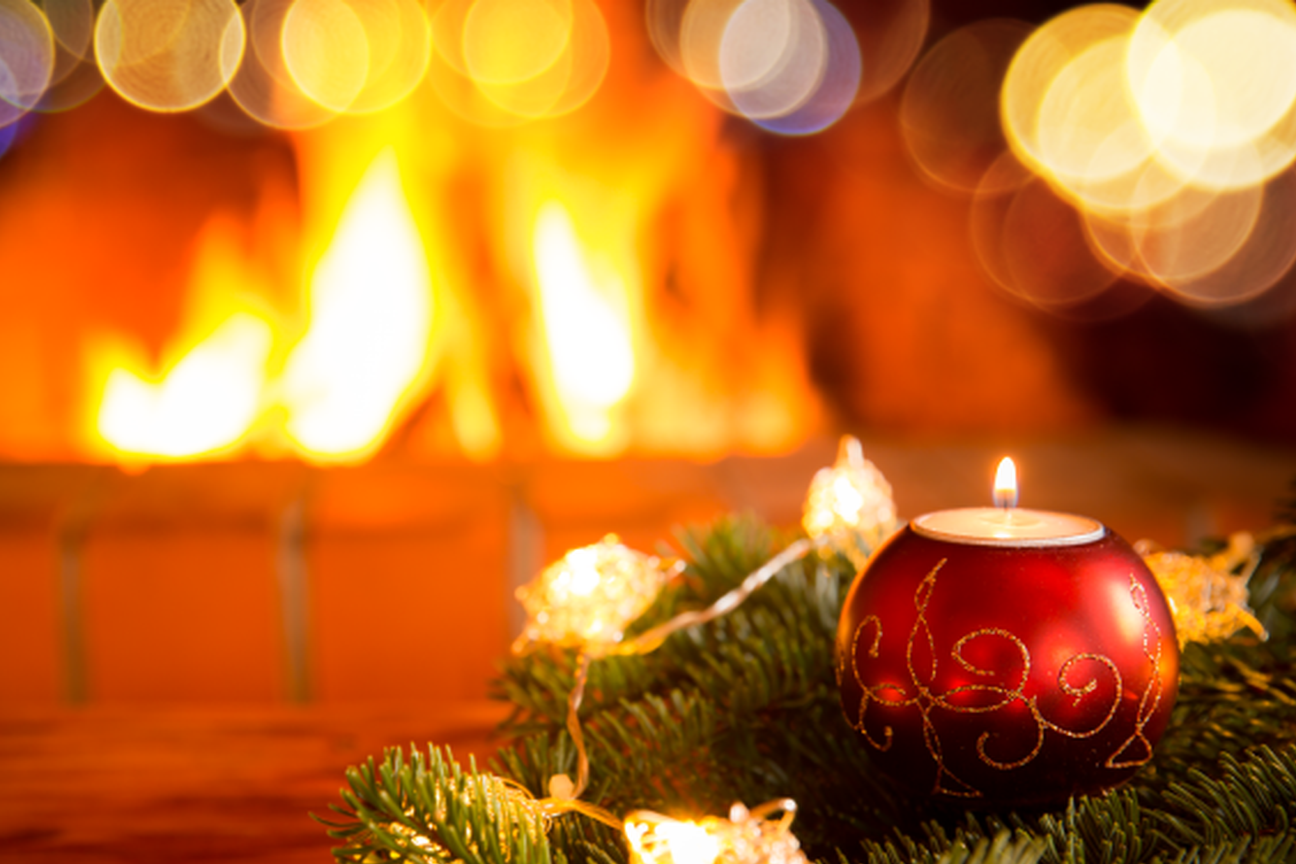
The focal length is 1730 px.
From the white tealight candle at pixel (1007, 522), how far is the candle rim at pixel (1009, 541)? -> 1.2cm
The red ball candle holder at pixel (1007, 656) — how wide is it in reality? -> 6.8cm
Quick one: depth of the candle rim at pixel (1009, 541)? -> 34.6cm
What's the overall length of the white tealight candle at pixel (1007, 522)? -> 3.9cm
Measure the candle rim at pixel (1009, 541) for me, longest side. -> 4.0cm
